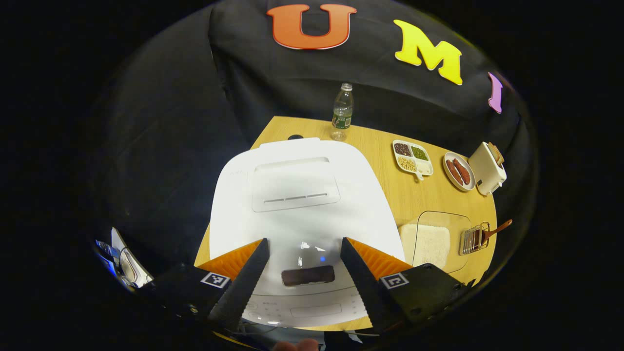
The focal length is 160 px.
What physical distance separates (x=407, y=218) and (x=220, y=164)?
80.7cm

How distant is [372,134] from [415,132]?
257mm

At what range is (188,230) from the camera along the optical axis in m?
0.642

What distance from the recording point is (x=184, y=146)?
0.471 m

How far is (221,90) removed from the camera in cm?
47.6

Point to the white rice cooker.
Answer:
(297,204)

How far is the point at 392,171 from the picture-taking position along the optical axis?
0.416 meters

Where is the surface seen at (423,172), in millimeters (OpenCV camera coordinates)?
(355, -19, 398)

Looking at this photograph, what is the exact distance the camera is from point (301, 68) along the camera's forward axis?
0.435 m

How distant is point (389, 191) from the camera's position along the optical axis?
376 mm

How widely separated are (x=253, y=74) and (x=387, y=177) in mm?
640

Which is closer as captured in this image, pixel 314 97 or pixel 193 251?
pixel 314 97

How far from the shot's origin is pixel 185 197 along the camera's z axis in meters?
0.575

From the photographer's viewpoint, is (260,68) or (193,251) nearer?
(260,68)

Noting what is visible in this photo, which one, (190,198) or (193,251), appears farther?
(193,251)

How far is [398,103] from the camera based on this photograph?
481mm

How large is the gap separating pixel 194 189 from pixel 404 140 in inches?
38.18

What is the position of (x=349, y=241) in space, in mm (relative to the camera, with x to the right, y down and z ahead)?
(38, 73, 142)

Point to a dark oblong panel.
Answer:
[308, 275]
